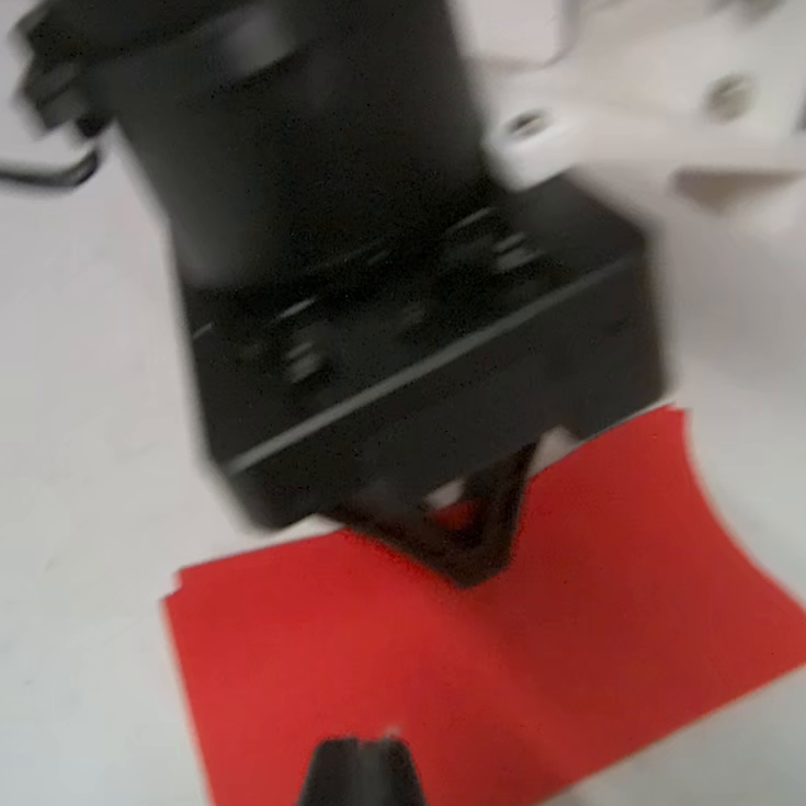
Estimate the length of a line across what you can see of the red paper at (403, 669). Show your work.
Real span ≈ 14.4 cm
Edges: (203, 758), (723, 529)
Apparent span = √((723 − 203)² + (758 − 529)²) = 568 px
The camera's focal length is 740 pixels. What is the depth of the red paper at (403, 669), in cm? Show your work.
Depth = focal length × real span ÷ apparent span = 740 × 14.4 ÷ 568 = 18.8 cm
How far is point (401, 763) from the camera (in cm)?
8.7
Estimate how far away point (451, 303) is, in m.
0.10
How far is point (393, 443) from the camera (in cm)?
9.7
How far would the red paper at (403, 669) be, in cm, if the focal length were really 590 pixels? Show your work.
Depth = focal length × real span ÷ apparent span = 590 × 14.4 ÷ 568 = 15.0 cm
